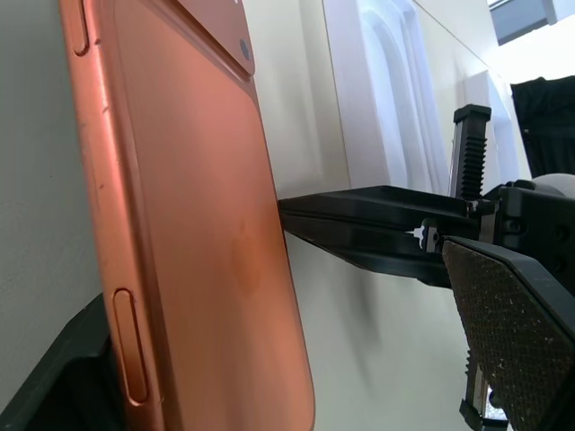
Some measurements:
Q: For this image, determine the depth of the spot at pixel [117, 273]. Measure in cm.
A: roughly 5.7 centimetres
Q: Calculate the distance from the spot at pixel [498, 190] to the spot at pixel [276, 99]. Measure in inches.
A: roughly 3.9 inches
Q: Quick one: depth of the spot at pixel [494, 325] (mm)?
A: roughly 74 millimetres
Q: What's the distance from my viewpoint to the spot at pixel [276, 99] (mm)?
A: roughly 158 millimetres
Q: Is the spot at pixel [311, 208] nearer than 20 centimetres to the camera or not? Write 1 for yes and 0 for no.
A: 1
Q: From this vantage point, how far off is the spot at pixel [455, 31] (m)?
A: roughly 0.411 metres
